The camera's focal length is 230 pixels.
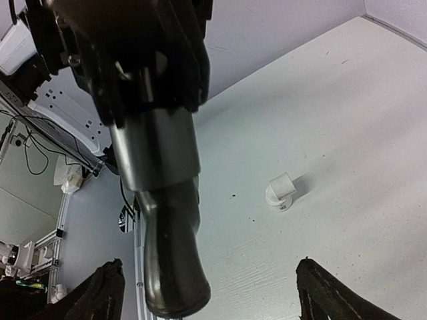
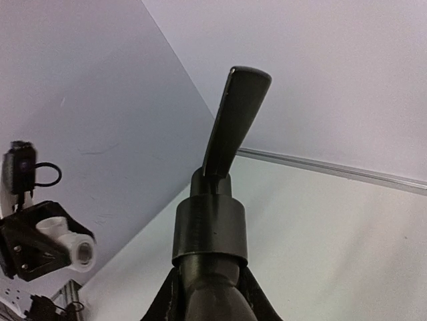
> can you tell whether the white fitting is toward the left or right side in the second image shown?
Left.
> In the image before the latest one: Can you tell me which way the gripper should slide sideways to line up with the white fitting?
Right.
